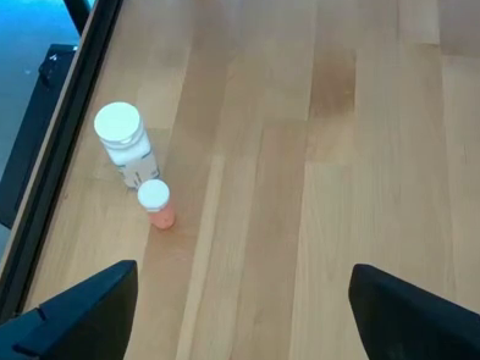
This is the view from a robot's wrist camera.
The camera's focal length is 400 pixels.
After giving the photo a quarter turn to the left, is the gripper below or above the pink bottle seen at (153, 190)?
above

Scanning this photo from bottom to top, which of the white bottle seen at (121, 129) or the pink bottle seen at (153, 190) do you reach last?
the white bottle

If you index the photo as a matrix with rows counted from the top, does the white bottle seen at (121, 129) sit in an earlier row than the pink bottle seen at (153, 190)?
yes

